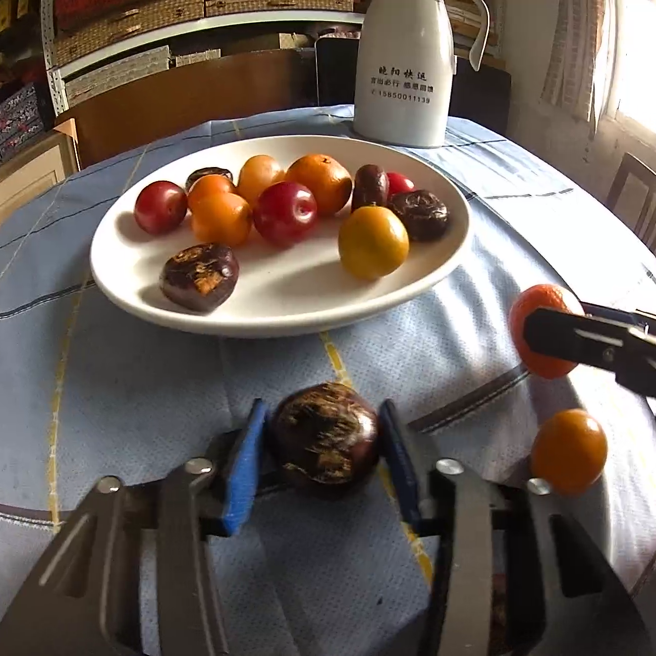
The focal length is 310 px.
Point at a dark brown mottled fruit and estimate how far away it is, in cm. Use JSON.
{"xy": [326, 438], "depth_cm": 9.4}
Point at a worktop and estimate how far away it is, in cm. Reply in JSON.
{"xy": [135, 384], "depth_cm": 13.5}
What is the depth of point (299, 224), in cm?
16.7
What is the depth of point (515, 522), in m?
0.062
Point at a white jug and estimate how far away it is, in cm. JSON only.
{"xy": [403, 76], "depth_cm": 28.2}
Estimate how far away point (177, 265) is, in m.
0.138
